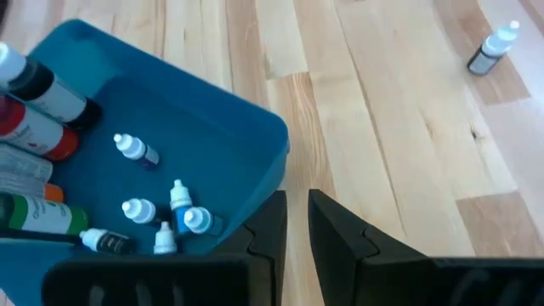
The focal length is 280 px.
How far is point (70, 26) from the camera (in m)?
0.254
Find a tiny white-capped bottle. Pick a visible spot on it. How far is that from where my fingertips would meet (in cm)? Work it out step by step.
Where the fingertips would meet: at (299, 203), depth ≈ 11.0 cm
Tiny white-capped bottle: at (137, 151), depth ≈ 22.9 cm
Ahead = object depth - fingertip depth = 22.9 - 11.0 = 11.9 cm
Right of the fingertips ≈ -12.4 cm
Down from the fingertips ≈ -2.2 cm
Straight-line distance = √(ahead² + right² + down²) = √(11.9² + (-12.4)² + (-2.2)²) = 17.3 cm
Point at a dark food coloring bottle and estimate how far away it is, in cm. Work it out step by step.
Position in the image: (497, 43)
Opposite edges: (485, 39), (503, 55)
Apparent size = √((503 - 485)² + (55 - 39)²) = 24 px
True size ≈ 1.9 cm
Depth = focal length · true size / apparent size = 280 · 1.9 / 24 = 22.2 cm
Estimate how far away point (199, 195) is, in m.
0.242
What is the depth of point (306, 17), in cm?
30.0
